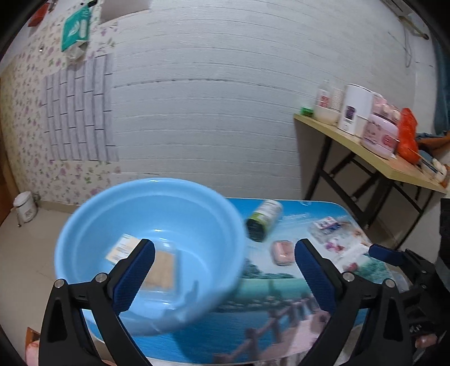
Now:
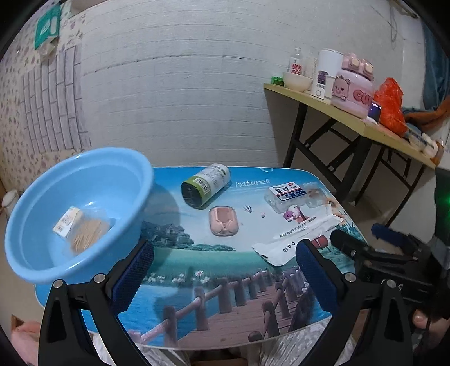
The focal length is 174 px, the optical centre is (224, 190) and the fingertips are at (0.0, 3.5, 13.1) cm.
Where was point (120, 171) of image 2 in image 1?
[189, 205]
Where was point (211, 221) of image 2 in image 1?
[275, 254]
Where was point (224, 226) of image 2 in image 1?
[287, 258]
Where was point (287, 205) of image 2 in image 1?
[327, 237]
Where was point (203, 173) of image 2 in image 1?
[263, 209]
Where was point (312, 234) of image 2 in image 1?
[347, 261]
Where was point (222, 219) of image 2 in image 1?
[286, 252]
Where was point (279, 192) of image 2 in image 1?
[322, 226]
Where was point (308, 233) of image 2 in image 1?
[345, 260]
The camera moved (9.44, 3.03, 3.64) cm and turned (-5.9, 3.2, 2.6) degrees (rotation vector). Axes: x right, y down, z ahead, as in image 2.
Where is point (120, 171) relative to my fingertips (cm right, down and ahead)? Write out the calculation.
Same point in image 1: (189, 205)
Lens distortion: too large to triangulate
Depth ≈ 25.4 cm
Right of the camera ≈ -17.5 cm
Down from the camera ≈ -3.3 cm
From the fingertips = (right, down, depth) - fingertips = (-17.5, -3.3, 25.4) - (0.0, 3.5, 13.1) = (-17.5, -6.8, 12.3) cm
Between the fingers? no
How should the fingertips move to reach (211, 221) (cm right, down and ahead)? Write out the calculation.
Same point in image 1: (275, 254)
Lens distortion: too large to triangulate
Depth ≈ 24.4 cm
Right of the camera = (x - centre x) · depth / focal length = (211 - 224) · 24.4 / 174 = -1.8 cm
Down from the camera = (y - centre y) · depth / focal length = (221 - 190) · 24.4 / 174 = 4.3 cm
From the fingertips = (right, down, depth) - fingertips = (-1.8, 4.3, 24.4) - (0.0, 3.5, 13.1) = (-1.8, 0.8, 11.3) cm
Between the fingers? no
